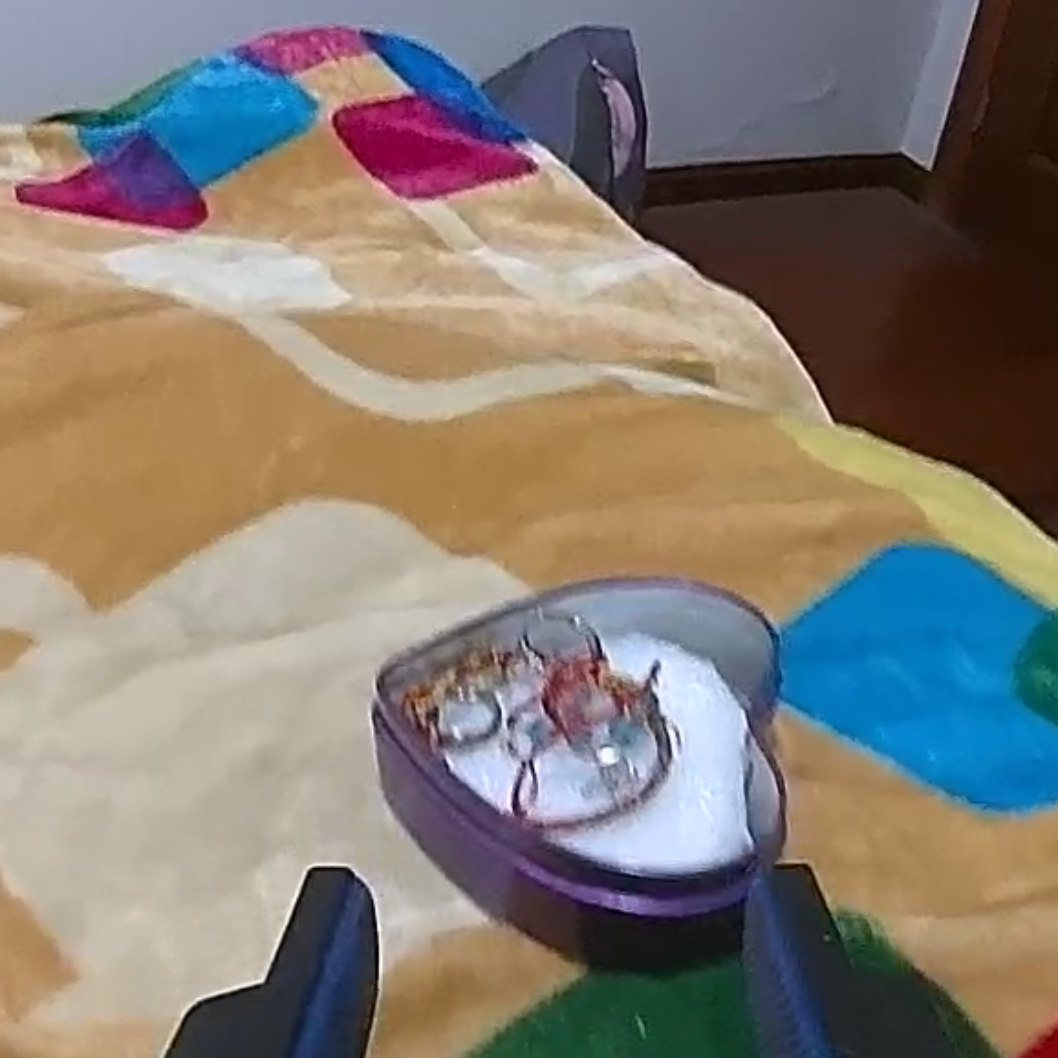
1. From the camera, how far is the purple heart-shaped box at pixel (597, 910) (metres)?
0.225
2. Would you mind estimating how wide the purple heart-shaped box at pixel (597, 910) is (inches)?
3.5
